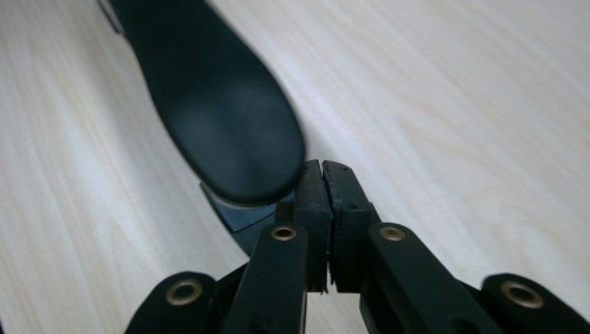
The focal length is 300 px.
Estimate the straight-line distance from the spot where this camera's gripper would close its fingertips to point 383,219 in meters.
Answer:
0.075

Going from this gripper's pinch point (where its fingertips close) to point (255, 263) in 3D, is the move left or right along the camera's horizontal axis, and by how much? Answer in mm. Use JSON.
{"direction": "left", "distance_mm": 17}

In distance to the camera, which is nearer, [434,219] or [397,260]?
[397,260]

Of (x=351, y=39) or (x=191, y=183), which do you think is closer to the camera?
(x=191, y=183)

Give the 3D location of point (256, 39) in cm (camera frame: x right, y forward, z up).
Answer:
(-2.6, 21.1, 8.9)

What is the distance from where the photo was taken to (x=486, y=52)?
0.694 feet

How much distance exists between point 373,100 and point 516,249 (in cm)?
11.8

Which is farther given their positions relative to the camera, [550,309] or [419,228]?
[419,228]

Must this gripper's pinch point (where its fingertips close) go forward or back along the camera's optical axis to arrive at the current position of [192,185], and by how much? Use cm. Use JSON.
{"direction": "forward", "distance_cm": 6.3}

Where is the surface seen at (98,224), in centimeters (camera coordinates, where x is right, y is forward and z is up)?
(-10.9, 16.7, -3.2)

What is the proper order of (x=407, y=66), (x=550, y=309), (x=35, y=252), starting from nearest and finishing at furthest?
(x=550, y=309) < (x=35, y=252) < (x=407, y=66)

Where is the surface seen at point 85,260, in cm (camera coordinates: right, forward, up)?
(-11.2, 16.0, -5.0)

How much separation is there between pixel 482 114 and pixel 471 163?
0.036m

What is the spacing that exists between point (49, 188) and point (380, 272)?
0.193m

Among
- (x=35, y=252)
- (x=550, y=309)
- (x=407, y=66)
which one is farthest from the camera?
(x=407, y=66)

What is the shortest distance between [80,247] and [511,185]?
248 mm

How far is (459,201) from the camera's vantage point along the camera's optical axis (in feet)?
0.576

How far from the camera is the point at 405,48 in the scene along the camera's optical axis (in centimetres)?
21.1

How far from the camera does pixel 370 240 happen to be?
7.1 centimetres

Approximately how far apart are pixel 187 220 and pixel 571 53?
281 millimetres

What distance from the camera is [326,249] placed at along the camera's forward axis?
0.080 m

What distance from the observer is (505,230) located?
170mm

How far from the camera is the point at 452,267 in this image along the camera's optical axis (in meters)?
0.163

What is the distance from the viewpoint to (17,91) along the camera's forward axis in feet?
0.636

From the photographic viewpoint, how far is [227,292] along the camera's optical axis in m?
0.063

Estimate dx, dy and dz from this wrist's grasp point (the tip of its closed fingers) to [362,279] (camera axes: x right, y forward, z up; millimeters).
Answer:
(9, -34, -23)

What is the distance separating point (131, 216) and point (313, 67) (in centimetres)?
14.5
